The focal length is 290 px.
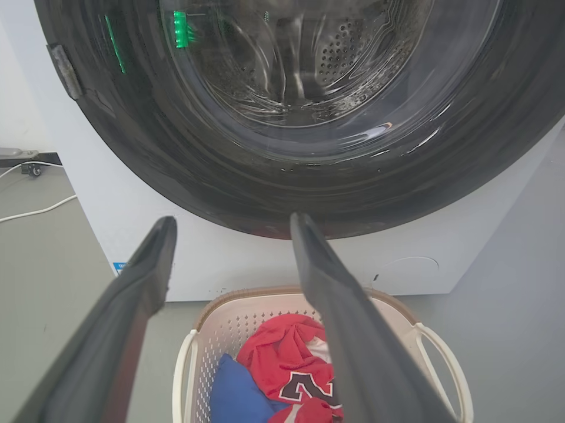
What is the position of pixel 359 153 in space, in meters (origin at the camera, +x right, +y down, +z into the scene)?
(0.088, -0.067, 0.345)

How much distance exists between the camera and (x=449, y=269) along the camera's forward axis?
0.530 meters

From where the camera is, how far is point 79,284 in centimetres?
57.2

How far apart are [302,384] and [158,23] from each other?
1.476 ft

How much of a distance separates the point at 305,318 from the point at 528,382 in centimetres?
38.3

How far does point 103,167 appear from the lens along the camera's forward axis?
1.067 feet

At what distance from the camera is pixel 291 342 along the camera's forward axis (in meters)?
0.414

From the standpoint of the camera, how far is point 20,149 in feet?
2.803

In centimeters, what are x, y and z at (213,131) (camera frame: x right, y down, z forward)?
(-7.8, -8.9, 31.1)

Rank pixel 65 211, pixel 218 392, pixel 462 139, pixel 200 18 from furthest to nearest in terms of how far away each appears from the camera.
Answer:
pixel 65 211 → pixel 218 392 → pixel 462 139 → pixel 200 18

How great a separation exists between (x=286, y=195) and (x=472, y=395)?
0.442 m

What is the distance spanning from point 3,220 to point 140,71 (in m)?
0.815

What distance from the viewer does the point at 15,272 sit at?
0.582 m

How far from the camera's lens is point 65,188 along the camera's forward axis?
82.3 cm

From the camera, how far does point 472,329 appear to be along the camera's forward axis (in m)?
0.562

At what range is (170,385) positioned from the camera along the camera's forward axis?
441 mm

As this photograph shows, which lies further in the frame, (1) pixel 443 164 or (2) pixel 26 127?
(2) pixel 26 127

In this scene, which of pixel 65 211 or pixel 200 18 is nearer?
pixel 200 18

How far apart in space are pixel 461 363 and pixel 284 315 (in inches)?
12.54

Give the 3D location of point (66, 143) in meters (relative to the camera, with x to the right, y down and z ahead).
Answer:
(-0.250, -0.079, 0.299)

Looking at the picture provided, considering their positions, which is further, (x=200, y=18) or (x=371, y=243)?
(x=371, y=243)

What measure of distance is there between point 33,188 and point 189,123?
877 millimetres

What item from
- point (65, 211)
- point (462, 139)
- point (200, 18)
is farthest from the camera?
point (65, 211)
